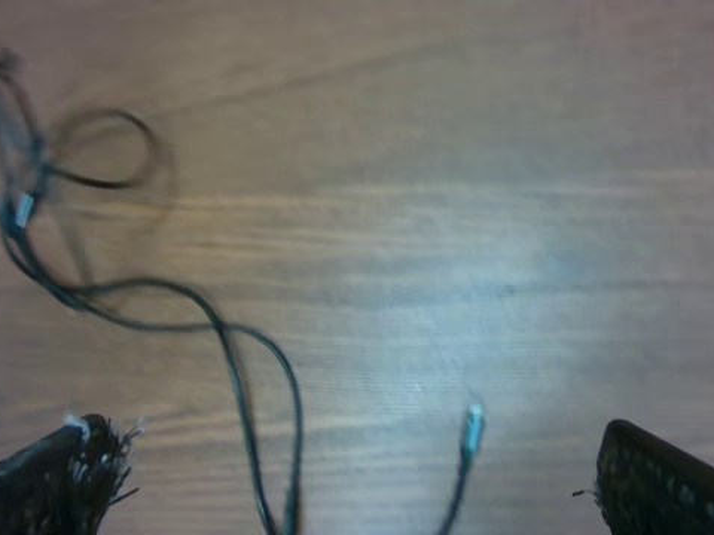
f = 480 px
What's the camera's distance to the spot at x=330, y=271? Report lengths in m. ~0.351 m
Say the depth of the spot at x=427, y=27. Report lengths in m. ~0.379 m
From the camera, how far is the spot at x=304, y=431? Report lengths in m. ~0.329 m
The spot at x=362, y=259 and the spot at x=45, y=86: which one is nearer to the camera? the spot at x=362, y=259
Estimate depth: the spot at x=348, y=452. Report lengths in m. ~0.319 m
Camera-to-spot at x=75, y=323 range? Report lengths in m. ~0.396 m
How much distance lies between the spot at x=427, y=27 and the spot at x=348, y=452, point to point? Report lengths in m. ~0.324 m
